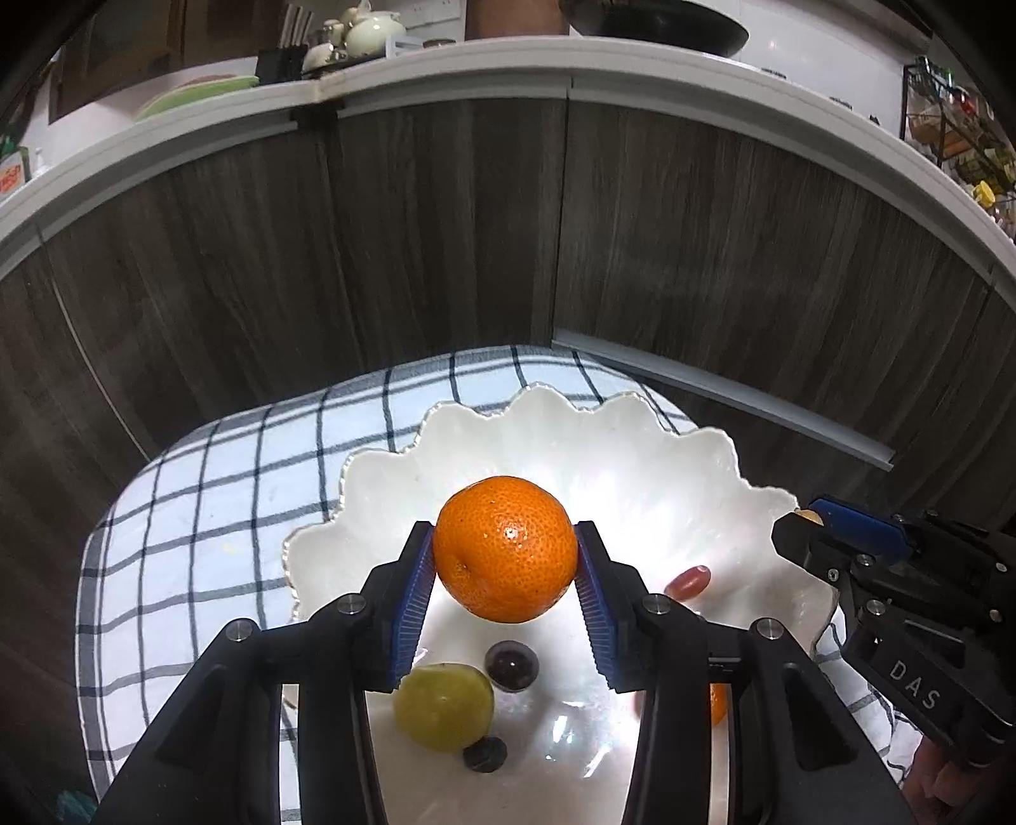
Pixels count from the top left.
Input: To tow the tangerine at pixel (x=504, y=549) farther from the red oblong fruit at pixel (x=688, y=581), which way should the robot drag it, left or right?
Output: left
Input: Is the claim 'the red oblong fruit at pixel (x=688, y=581) is nearer the camera than the tangerine at pixel (x=504, y=549)' true?
Output: no
Input: Would the blue-and-white checked cloth at pixel (x=222, y=508) get closer to the centre if the camera's view shifted left?
Output: yes
Input: Would a gripper nudging the blue-and-white checked cloth at pixel (x=222, y=508) straight to the image's vertical midline push it right or left?
Output: right
Input: Cutting the photo along a vertical line between the red oblong fruit at pixel (x=688, y=581) and the green fruit at pixel (x=442, y=707), which half, right or left, would the green fruit at pixel (x=442, y=707) end up in?
Output: left
